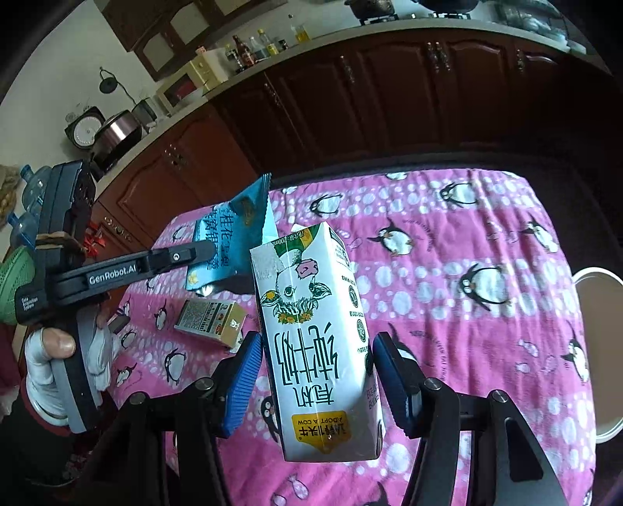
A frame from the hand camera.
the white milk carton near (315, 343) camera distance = 10.4 centimeters
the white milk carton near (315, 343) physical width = 5.1 centimeters
